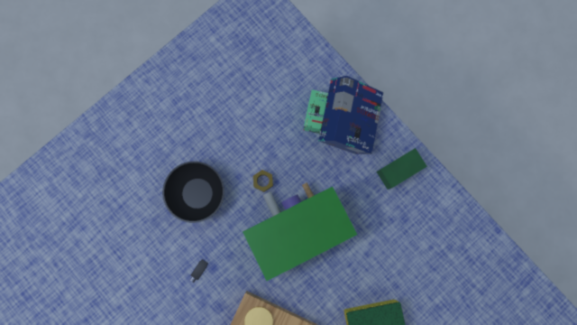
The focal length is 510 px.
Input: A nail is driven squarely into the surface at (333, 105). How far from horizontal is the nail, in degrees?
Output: 35°.
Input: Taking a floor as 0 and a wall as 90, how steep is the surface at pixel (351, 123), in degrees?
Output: 35°.
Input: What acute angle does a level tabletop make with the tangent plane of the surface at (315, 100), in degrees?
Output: 0°.
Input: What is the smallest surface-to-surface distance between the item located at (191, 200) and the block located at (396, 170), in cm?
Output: 25 cm.
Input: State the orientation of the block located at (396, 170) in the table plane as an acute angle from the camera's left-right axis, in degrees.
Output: 31°.
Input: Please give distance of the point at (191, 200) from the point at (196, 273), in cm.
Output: 12 cm.
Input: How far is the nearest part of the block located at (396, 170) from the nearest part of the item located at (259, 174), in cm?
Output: 18 cm.
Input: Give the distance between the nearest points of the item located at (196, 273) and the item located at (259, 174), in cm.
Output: 14 cm.
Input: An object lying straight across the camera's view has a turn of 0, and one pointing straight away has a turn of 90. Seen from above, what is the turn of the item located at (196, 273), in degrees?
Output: 57°.
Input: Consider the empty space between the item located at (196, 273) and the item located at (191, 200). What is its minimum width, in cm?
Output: 7 cm.
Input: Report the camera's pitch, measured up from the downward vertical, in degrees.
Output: 7°.
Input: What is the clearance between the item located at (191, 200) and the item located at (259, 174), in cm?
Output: 5 cm.
